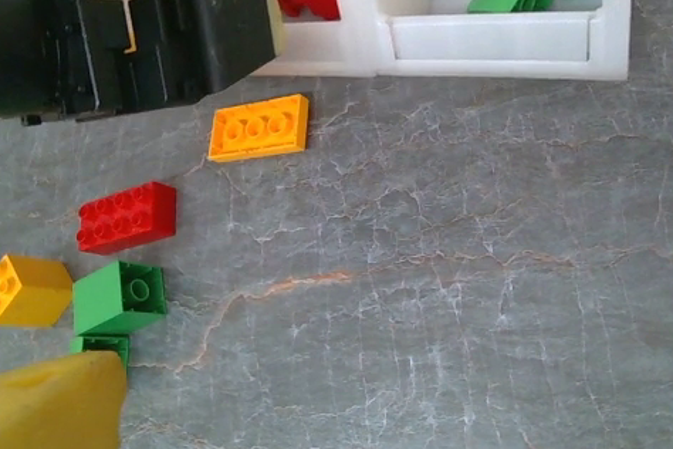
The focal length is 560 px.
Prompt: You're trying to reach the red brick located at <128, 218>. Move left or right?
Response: left

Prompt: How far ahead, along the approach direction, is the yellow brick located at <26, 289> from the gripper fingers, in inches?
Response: 8.0

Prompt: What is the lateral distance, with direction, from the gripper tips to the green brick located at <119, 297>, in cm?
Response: 15.9 to the left

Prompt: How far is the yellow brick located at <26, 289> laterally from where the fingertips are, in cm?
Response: 23.3 to the left

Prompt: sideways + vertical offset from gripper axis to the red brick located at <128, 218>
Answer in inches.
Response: 6.7 to the left, then 4.0 down

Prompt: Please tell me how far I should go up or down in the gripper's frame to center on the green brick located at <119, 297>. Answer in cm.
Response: 12.4 down

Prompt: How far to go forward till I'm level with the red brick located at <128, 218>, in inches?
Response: 8.8

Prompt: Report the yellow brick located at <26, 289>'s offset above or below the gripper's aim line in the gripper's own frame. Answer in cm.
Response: 14.0 down

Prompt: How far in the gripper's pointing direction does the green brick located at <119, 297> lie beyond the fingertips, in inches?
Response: 6.9

